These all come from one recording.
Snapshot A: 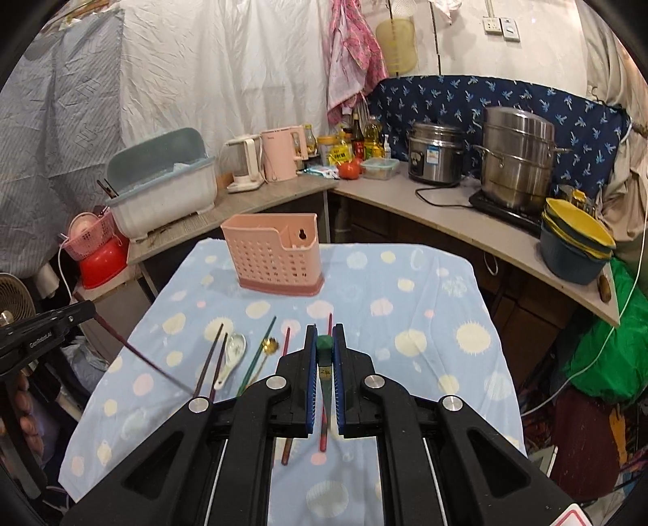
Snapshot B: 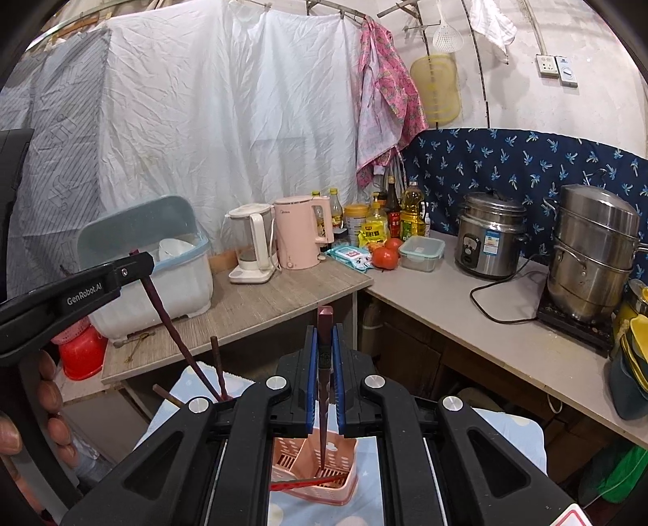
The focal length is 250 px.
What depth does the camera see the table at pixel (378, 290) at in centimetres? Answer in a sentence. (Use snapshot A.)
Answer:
Along the camera's viewing axis, the table at pixel (378, 290) is 48.3 cm out.
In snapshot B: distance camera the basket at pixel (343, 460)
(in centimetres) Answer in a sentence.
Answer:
The camera is separated from the basket at pixel (343, 460) by 26.0 cm.
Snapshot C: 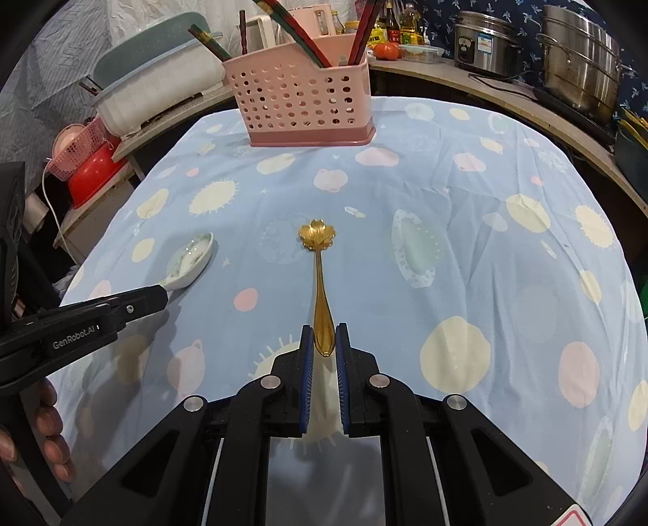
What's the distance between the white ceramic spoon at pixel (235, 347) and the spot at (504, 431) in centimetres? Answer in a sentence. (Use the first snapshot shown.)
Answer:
The 3D distance between the white ceramic spoon at pixel (235, 347) and the spot at (504, 431) comes to 43.3 cm.
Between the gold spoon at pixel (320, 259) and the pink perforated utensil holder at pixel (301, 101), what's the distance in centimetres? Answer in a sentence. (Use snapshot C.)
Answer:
The 3D distance between the gold spoon at pixel (320, 259) and the pink perforated utensil holder at pixel (301, 101) comes to 21.6 cm.
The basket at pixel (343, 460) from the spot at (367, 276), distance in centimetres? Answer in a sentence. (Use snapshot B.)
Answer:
The basket at pixel (343, 460) and the spot at (367, 276) sit about 56.6 cm from each other.
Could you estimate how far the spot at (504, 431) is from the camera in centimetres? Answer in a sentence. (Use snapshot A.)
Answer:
The estimated depth of the spot at (504, 431) from the camera is 21.6 cm.
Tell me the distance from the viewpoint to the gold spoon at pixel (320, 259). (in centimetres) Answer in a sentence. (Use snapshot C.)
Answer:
The distance from the camera to the gold spoon at pixel (320, 259) comes out to 18.7 cm.
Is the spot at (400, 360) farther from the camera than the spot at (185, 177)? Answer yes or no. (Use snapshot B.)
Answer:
Yes.
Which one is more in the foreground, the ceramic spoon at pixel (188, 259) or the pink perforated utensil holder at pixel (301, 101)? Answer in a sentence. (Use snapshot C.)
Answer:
In the depth comparison of the ceramic spoon at pixel (188, 259) and the pink perforated utensil holder at pixel (301, 101), the closer one is the ceramic spoon.
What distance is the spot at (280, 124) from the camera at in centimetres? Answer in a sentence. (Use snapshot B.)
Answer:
In camera coordinates, the spot at (280, 124) has a depth of 83.4 cm.
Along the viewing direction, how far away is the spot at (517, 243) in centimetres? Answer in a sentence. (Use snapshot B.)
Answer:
The spot at (517, 243) sits 64.1 cm from the camera.
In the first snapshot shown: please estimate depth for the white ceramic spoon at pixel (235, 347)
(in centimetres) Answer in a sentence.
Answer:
The camera is separated from the white ceramic spoon at pixel (235, 347) by 39.1 cm.
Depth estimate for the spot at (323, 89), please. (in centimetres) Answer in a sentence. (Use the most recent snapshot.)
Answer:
Relative to the camera, the spot at (323, 89) sits at a depth of 23.7 cm.
